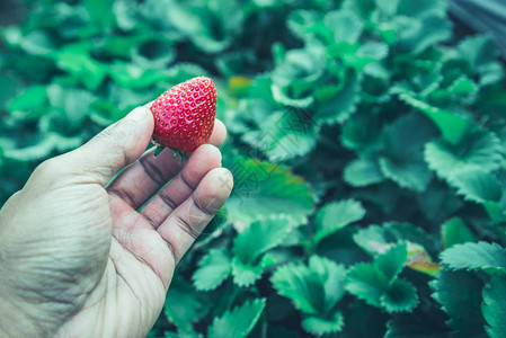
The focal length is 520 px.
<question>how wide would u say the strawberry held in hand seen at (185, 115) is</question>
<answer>From the image, the width of the strawberry held in hand seen at (185, 115) is estimated at 3.2 cm.</answer>
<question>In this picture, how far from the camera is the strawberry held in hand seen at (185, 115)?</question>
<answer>Along the camera's viewing axis, the strawberry held in hand seen at (185, 115) is 26.1 cm out.</answer>
